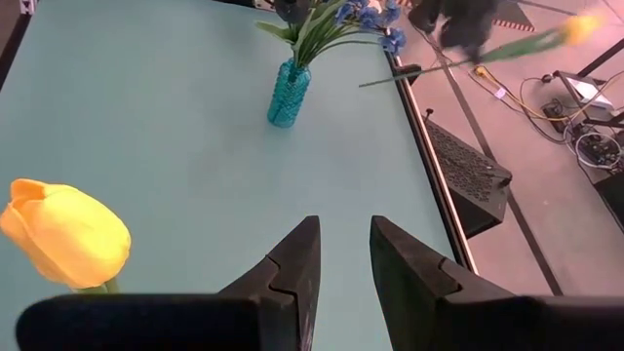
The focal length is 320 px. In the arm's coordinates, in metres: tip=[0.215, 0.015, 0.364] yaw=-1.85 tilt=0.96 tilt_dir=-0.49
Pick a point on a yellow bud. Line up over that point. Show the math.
Yellow bud: at (70, 234)
Going straight down, the gripper lands at: (244, 338)
Offset right in the image ≈ -0.092 m
Offset up in the image ≈ -0.001 m
Image right, in the arm's axes = (cos(yaw), sin(yaw)) = (cos(-1.85), sin(-1.85)) = (-0.276, -0.961)
Image up, in the arm's axes = (-sin(yaw), cos(yaw)) = (0.961, -0.276)
Move = offset right × image right + offset up × image up = -0.092 × (-0.276, -0.961) + (-0.001) × (0.961, -0.276) = (0.024, 0.089) m
Goal = tip + move = (0.215, 0.015) + (0.024, 0.089) = (0.239, 0.104) m
Length of the move = √(0.024² + 0.089²) = 0.092 m
Lined up before moving (within 0.02 m)? 0.092 ≥ 0.02, so no
